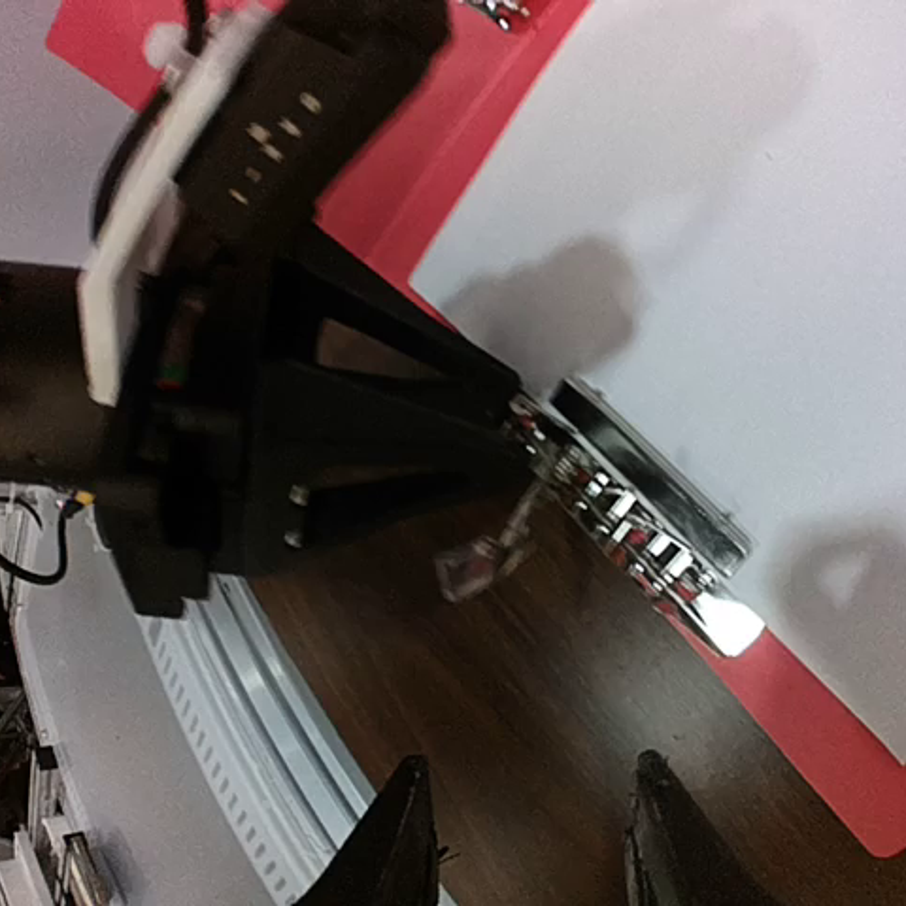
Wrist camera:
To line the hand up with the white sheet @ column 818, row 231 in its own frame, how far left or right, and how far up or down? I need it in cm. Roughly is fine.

7 cm right, then 8 cm up

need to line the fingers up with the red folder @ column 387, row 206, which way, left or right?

Left

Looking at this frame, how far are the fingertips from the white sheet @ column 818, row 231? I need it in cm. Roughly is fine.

Around 14 cm

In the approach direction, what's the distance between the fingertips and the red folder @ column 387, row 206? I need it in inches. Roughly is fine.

Around 7 in

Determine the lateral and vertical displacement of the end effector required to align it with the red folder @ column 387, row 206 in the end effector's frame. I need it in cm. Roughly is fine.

5 cm left, then 7 cm up

